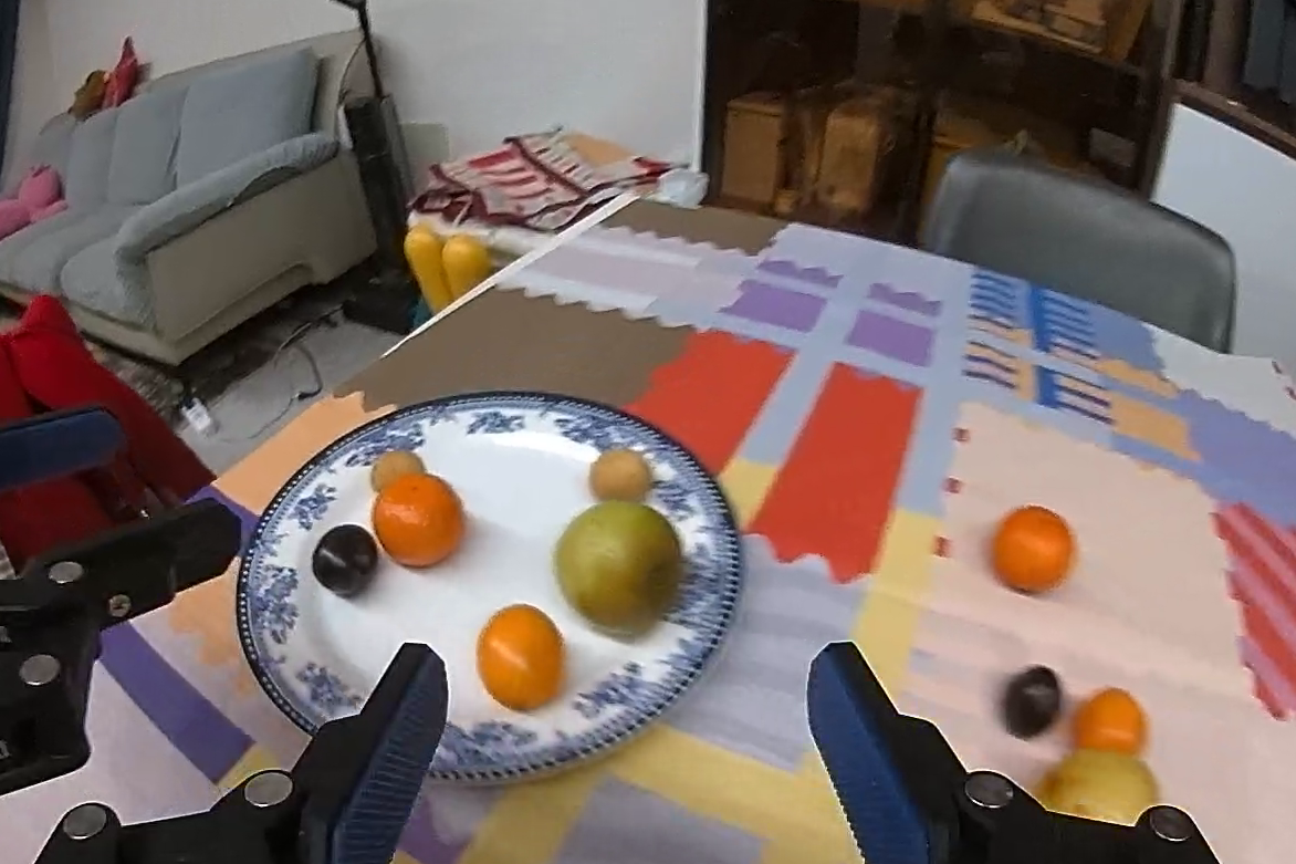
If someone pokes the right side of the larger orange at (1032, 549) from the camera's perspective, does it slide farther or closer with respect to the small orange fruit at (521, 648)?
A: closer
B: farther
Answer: A
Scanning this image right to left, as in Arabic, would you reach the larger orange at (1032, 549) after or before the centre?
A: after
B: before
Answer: B
